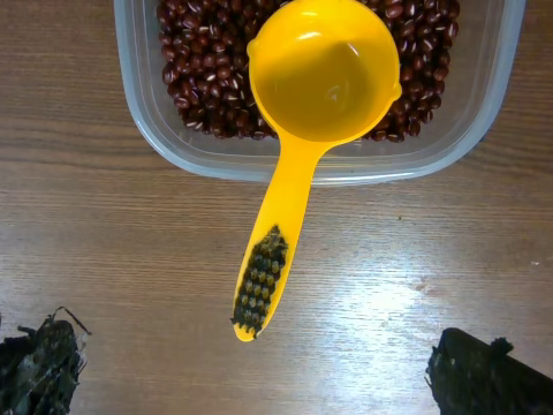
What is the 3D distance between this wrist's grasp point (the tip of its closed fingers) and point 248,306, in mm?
70

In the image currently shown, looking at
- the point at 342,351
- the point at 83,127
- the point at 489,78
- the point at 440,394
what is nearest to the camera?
the point at 440,394

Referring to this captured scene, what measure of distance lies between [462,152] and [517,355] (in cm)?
22.1

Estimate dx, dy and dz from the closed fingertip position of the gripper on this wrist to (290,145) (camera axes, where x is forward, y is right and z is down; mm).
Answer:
(62, 10, -60)

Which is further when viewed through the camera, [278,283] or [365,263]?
[365,263]

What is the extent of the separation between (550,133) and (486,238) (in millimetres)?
76

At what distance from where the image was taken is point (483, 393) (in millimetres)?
78

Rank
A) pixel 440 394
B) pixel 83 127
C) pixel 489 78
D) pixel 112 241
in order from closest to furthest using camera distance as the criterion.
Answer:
1. pixel 440 394
2. pixel 489 78
3. pixel 83 127
4. pixel 112 241

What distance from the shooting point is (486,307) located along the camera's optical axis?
28.3cm

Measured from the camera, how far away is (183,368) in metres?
0.296

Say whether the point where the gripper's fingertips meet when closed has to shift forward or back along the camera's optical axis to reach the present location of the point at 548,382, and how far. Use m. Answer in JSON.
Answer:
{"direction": "back", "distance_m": 0.027}

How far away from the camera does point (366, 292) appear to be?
10.84 inches

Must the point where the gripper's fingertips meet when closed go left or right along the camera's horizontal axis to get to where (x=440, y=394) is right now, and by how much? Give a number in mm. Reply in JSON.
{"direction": "right", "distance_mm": 45}

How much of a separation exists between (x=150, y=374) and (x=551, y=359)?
12.54 inches

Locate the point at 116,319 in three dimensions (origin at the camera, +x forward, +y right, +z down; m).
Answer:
(0.277, -0.121, 0.085)

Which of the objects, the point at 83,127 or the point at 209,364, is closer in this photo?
the point at 83,127

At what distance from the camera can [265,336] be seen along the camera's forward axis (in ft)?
0.940

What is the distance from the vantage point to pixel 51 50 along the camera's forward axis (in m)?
0.212

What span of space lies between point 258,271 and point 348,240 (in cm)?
11.4

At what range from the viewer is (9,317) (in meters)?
0.274

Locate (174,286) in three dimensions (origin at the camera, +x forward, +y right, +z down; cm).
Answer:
(26.9, -7.4, 5.7)

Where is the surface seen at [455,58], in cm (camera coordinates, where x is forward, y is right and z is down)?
(17.8, 8.4, -7.0)

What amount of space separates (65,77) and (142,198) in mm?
86

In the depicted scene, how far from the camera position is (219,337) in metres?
0.286

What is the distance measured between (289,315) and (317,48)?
190 mm

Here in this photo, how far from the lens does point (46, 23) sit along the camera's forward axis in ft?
0.679

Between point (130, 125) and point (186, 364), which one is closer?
point (130, 125)
